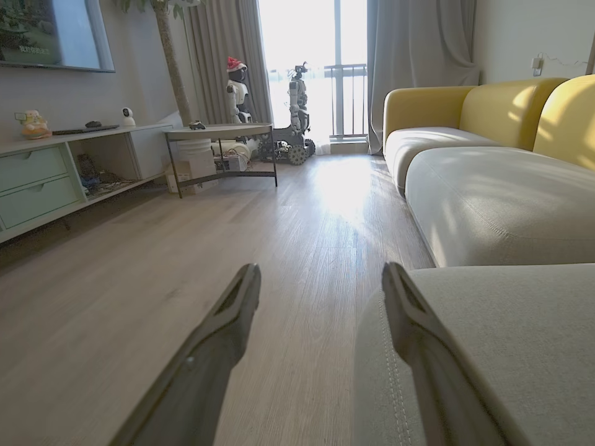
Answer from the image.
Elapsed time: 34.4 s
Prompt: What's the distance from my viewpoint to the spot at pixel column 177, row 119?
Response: 3.00 m

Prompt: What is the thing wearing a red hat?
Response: It appears to be a black and white robot.

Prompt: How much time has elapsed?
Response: 34.4 s

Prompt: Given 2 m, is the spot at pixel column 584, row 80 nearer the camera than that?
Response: yes

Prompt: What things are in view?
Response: A sofa, a low table, a media cabinet, a wall-mounted screen, curtains, a window, two robots and gripper fingers are in view.

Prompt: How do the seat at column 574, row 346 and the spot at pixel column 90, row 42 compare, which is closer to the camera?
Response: the seat at column 574, row 346

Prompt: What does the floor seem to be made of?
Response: Wood or wood-look planks

